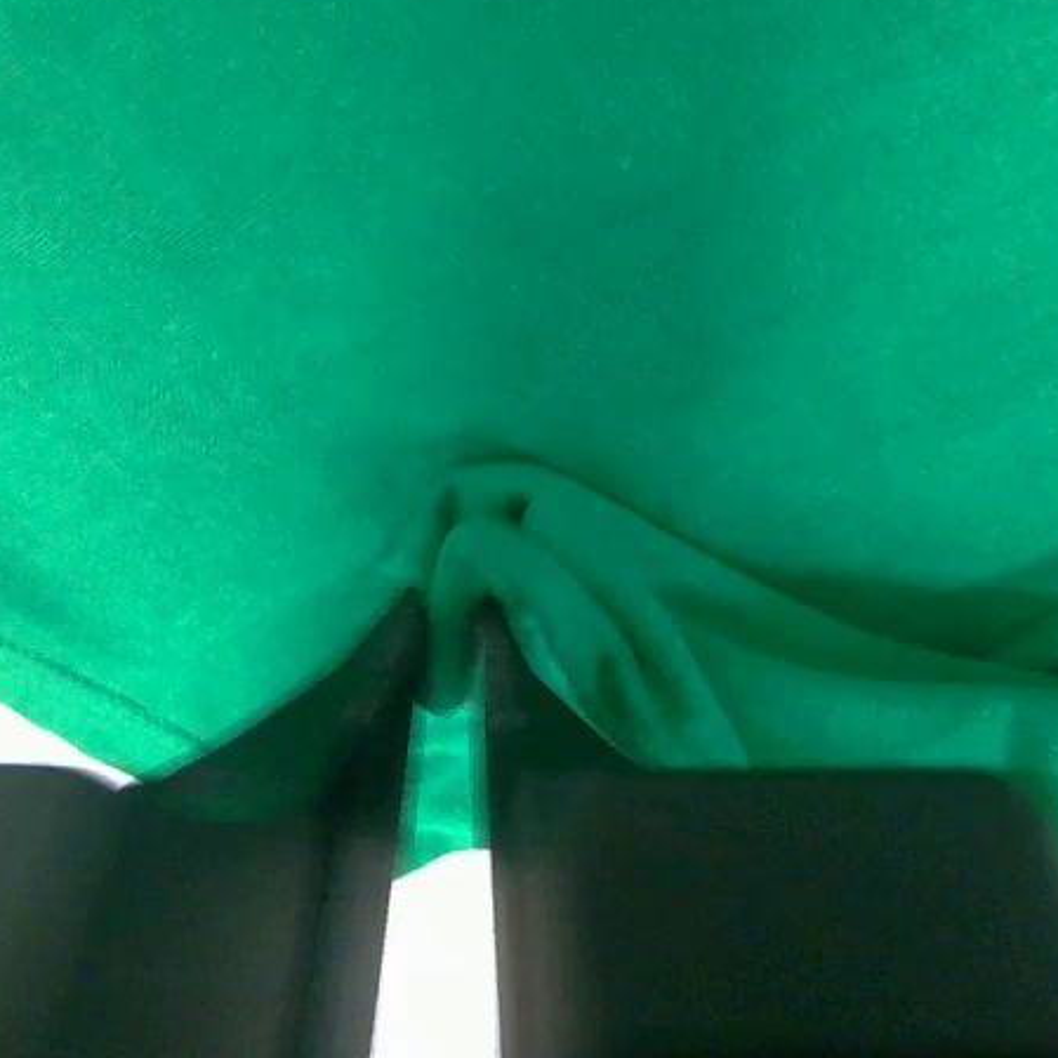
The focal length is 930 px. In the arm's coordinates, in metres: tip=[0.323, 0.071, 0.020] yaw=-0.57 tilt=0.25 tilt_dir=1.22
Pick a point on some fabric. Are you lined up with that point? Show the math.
Fabric: pixel (736, 302)
Going straight down, the gripper lands at: (449, 574)
Error right in the picture ≈ 0.039 m
Error up in the picture ≈ 0.050 m
Picture right, in the arm's axes = (cos(yaw), sin(yaw)) = (cos(-0.57), sin(-0.57)) = (0.842, -0.540)
Picture up, in the arm's axes = (-sin(yaw), cos(yaw)) = (0.540, 0.842)
Move = error right × picture right + error up × picture up = 0.039 × (0.842, -0.540) + 0.050 × (0.540, 0.842) = (0.060, 0.021) m
Target = tip + move = (0.323, 0.071) + (0.060, 0.021) = (0.383, 0.092) m
Distance to move = √(0.060² + 0.021²) = 0.064 m
Lined up (within 0.02 m)? 0.064 ≥ 0.02, so no
